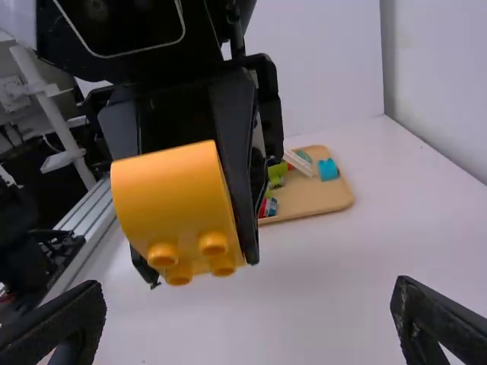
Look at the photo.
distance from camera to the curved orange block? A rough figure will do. 9 cm
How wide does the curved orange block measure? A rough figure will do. 3 cm
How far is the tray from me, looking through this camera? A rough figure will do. 53 cm
